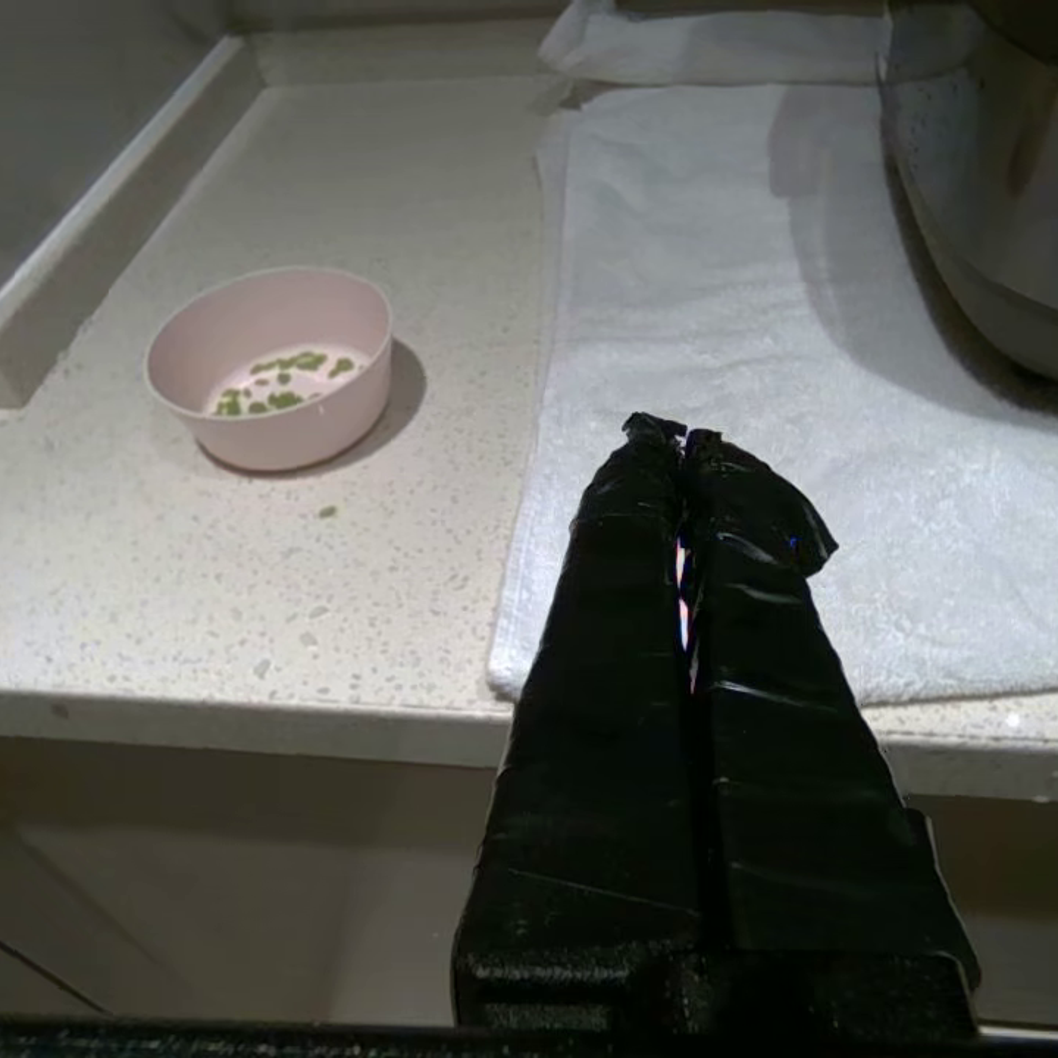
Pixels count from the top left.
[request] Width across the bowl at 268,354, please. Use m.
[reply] I'd estimate 0.120 metres.
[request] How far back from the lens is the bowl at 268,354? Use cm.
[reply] Its depth is about 52.0 centimetres.
